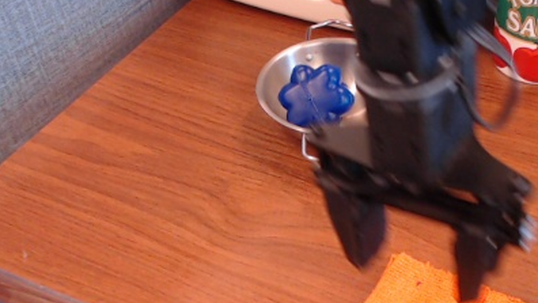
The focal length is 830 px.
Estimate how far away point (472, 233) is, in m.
0.325
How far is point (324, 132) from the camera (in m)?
0.355
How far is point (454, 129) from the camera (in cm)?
32.6
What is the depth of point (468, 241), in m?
0.329
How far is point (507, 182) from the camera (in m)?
0.319
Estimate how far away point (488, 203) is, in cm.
32.8
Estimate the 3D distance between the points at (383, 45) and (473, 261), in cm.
9.8
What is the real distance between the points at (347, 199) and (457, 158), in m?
0.051
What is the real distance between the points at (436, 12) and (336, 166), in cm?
9.5
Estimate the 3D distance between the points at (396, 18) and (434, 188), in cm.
7.4
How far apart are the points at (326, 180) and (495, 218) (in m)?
0.076
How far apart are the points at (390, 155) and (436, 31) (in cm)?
5.7
